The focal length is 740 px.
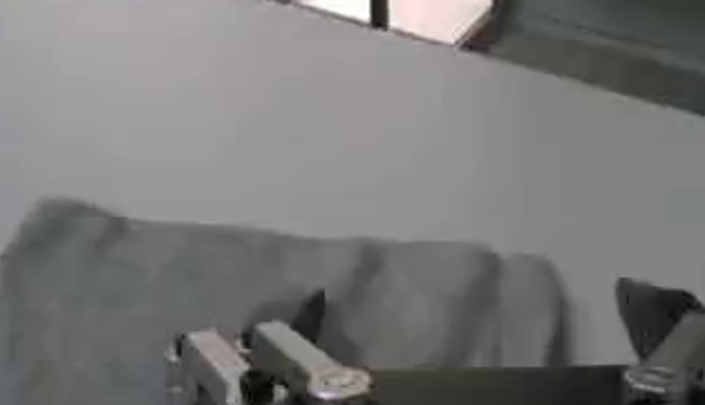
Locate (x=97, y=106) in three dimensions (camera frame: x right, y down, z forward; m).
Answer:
(-0.106, -0.041, 0.327)

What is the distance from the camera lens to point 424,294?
235mm

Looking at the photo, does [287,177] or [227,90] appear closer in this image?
[287,177]

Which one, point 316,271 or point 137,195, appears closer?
point 316,271

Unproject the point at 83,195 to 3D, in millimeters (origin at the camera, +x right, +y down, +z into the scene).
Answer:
(-94, -3, 281)

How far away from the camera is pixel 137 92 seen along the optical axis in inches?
13.18

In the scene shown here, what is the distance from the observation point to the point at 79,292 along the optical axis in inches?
9.61

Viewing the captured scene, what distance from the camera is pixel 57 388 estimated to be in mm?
217

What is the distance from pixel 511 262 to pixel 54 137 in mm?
188

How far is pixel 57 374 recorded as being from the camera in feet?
0.722

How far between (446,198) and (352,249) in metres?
0.043

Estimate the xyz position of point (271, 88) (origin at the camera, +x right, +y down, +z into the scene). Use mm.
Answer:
(-35, -51, 335)

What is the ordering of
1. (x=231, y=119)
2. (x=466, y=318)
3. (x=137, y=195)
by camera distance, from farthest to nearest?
(x=231, y=119) > (x=137, y=195) > (x=466, y=318)

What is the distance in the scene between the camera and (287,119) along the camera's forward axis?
1.035ft

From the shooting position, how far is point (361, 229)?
0.261 meters

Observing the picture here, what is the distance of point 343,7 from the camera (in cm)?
182.9

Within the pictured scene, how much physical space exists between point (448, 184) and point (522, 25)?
106.9 centimetres

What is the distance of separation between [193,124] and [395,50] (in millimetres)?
104

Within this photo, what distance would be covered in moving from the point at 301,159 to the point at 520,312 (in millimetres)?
109

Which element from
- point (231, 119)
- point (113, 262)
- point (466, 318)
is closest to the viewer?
point (466, 318)

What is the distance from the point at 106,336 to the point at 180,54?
0.556 feet

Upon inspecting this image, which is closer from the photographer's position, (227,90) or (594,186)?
(594,186)

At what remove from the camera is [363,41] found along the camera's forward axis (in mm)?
365
